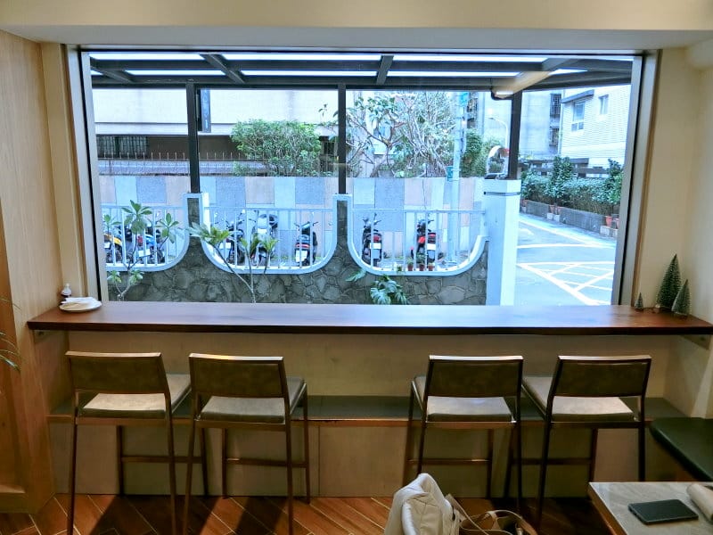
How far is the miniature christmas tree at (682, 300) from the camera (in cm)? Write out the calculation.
Edge pixels: (686, 279), (682, 316)
True size ~ 18.6 cm
Size in the image = sqrt((686 - 682)**2 + (316 - 279)**2) = 37 px
Focal length ~ 510 px
Depth = focal length * true size / size in the image = 510 * 18.6 / 37 = 256.4 cm
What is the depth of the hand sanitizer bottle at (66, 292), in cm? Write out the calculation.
Edge pixels: (65, 283), (65, 301)
True size ~ 9.6 cm
Size in the image = 301 - 283 = 18 px
Depth = focal length * true size / size in the image = 510 * 9.6 / 18 = 272.0 cm
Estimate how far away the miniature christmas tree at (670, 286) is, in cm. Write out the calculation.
Edge pixels: (678, 258), (658, 308)
True size ~ 28.4 cm
Size in the image = sqrt((678 - 658)**2 + (308 - 258)**2) = 54 px
Depth = focal length * true size / size in the image = 510 * 28.4 / 54 = 268.2 cm
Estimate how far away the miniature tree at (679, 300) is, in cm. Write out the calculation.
Edge pixels: (686, 279), (683, 316)
True size ~ 18.6 cm
Size in the image = sqrt((686 - 683)**2 + (316 - 279)**2) = 37 px
Depth = focal length * true size / size in the image = 510 * 18.6 / 37 = 256.4 cm
